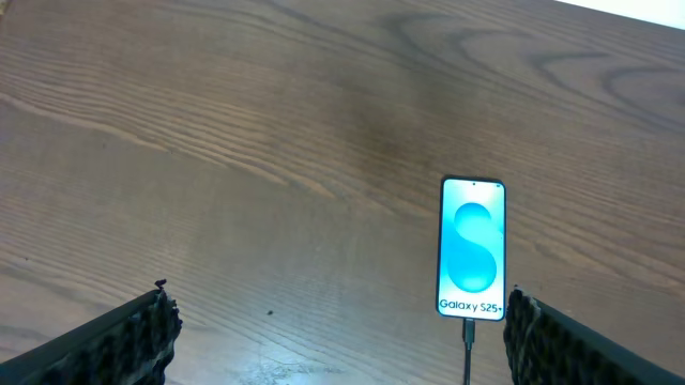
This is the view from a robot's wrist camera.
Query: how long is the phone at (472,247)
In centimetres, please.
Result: 16 centimetres.
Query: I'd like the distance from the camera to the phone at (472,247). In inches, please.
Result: 16 inches.
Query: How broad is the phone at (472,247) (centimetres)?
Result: 8 centimetres.
